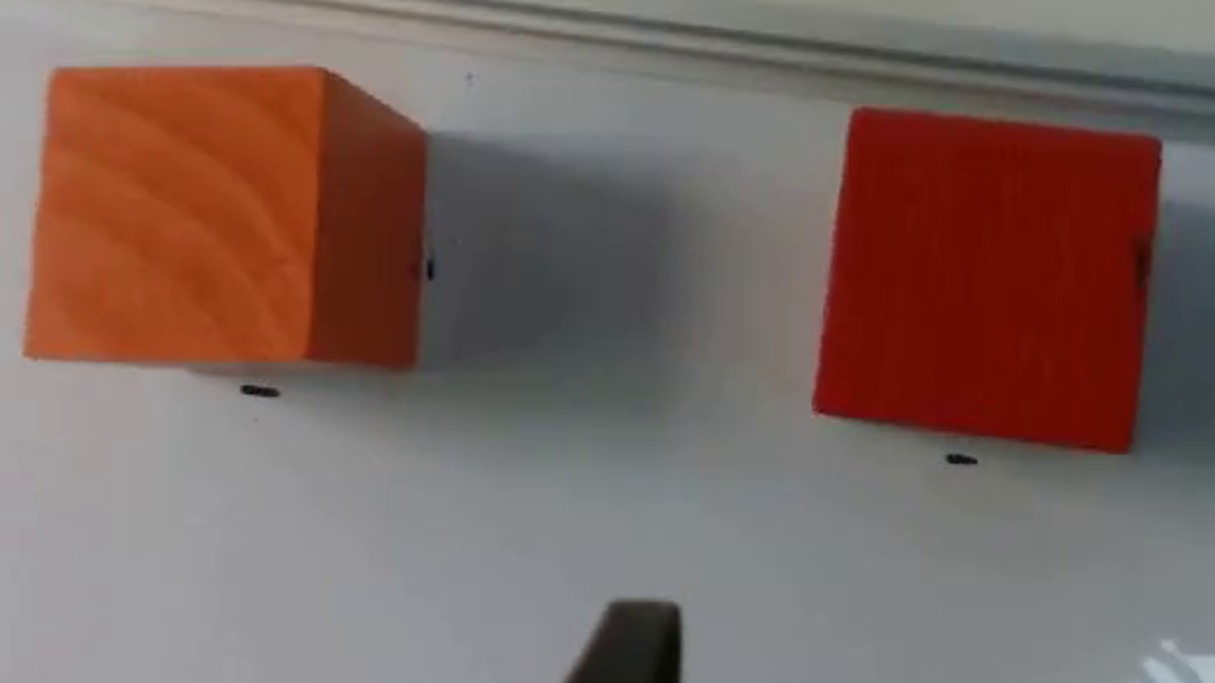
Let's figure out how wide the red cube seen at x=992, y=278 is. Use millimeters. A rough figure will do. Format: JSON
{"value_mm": 45}
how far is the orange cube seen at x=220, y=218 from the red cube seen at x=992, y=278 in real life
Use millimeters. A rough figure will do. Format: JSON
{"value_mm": 118}
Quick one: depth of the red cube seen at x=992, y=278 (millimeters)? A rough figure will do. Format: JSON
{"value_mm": 203}
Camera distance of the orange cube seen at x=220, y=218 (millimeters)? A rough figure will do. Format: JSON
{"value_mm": 219}
